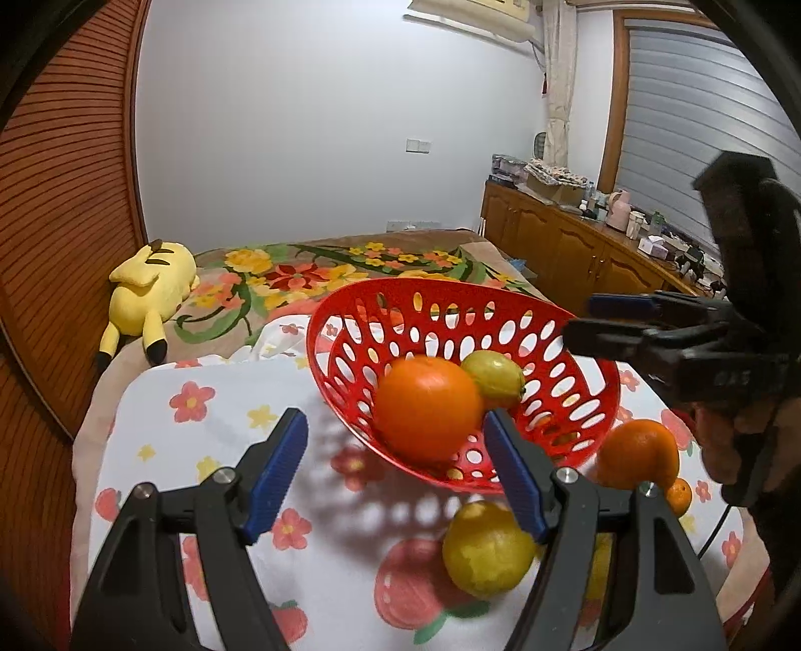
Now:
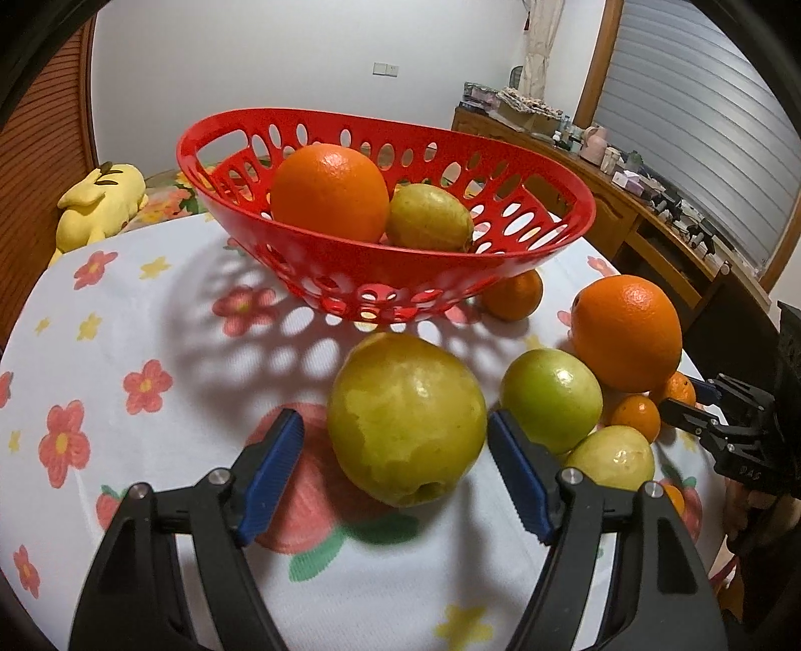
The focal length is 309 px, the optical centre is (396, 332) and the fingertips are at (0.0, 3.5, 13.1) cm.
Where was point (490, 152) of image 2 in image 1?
[538, 313]
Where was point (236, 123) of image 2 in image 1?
[335, 308]
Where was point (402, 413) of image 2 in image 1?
[493, 557]
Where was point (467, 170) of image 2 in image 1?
[520, 328]
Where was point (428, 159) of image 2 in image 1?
[488, 317]
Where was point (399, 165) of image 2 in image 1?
[464, 324]
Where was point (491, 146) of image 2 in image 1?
[538, 306]
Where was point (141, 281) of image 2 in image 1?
[251, 429]
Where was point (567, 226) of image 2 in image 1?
[600, 402]
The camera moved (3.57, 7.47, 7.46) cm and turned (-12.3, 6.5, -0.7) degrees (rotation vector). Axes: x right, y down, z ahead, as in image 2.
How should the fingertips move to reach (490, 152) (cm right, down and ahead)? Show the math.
Same point in image 1: (538, 313)
Lens distortion: too large to triangulate
Estimated depth ≈ 22.8 cm
Right of the camera ≈ 8.2 cm
Down from the camera ≈ -15.8 cm
Offset = (right, down, depth) - fingertips = (8.2, -15.8, 22.8) - (0.0, 3.5, 13.1) = (8.2, -19.3, 9.7) cm
Between the fingers? no
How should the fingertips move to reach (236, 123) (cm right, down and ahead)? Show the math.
Same point in image 1: (335, 308)
Lens distortion: too large to triangulate
Estimated depth ≈ 16.2 cm
Right of the camera ≈ -11.6 cm
Down from the camera ≈ -15.1 cm
Offset = (right, down, depth) - fingertips = (-11.6, -15.1, 16.2) - (0.0, 3.5, 13.1) = (-11.6, -18.6, 3.1) cm
Between the fingers? no
